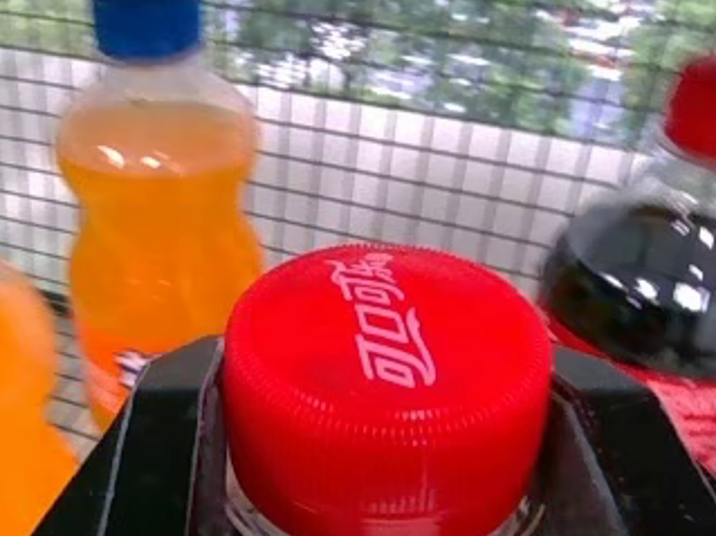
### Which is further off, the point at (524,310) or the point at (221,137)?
the point at (221,137)

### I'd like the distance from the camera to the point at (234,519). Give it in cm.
7.9 cm

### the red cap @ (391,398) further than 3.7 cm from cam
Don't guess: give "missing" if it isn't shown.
yes

